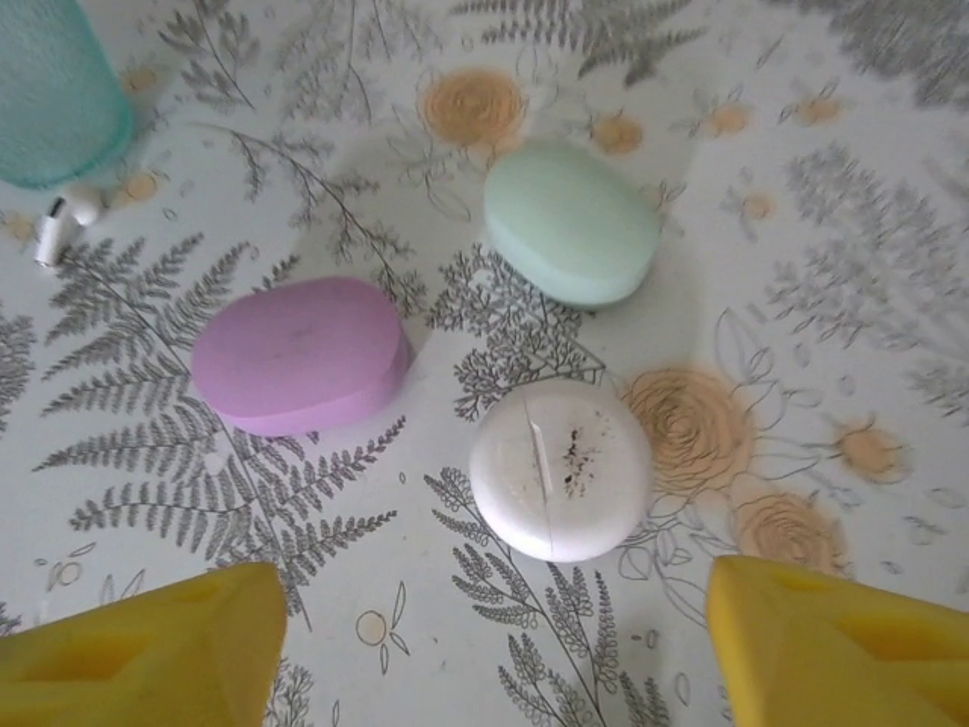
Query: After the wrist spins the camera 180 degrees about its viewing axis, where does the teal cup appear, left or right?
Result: Right.
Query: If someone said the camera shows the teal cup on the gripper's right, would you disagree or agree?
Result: Disagree.
